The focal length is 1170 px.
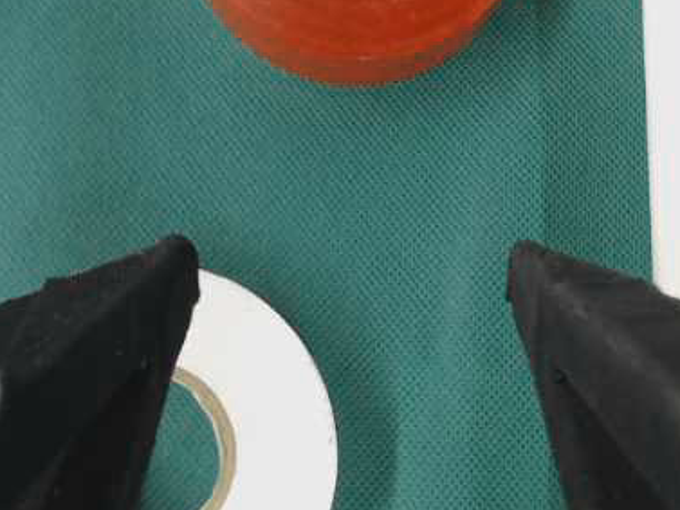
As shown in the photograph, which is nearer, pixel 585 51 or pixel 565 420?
pixel 565 420

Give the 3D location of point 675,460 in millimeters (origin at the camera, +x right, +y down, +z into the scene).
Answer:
(28, 17, 98)

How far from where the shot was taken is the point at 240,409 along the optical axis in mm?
227

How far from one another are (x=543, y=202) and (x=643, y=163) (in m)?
0.024

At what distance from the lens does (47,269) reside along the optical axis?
247 mm

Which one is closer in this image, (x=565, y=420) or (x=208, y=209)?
(x=565, y=420)

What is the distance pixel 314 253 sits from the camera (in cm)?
25.0

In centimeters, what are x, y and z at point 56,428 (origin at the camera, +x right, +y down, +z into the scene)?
(-2.5, 1.5, 10.6)

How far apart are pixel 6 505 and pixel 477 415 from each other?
161mm

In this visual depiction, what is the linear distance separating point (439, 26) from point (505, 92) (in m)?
0.026

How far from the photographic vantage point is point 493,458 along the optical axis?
244 millimetres

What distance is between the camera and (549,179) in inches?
10.03

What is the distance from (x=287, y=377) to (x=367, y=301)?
2.9 cm

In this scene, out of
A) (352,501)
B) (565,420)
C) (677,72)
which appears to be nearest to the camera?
(565,420)

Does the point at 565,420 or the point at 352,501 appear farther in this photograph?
the point at 352,501

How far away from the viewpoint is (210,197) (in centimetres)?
25.1

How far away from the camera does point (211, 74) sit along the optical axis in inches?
10.06

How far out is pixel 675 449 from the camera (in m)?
0.098

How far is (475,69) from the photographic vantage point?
0.259 metres

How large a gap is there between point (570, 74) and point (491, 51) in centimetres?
1.8

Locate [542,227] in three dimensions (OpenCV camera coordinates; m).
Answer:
(0.044, -0.006, 0.253)

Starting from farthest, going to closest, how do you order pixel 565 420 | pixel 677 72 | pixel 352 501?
pixel 352 501
pixel 677 72
pixel 565 420
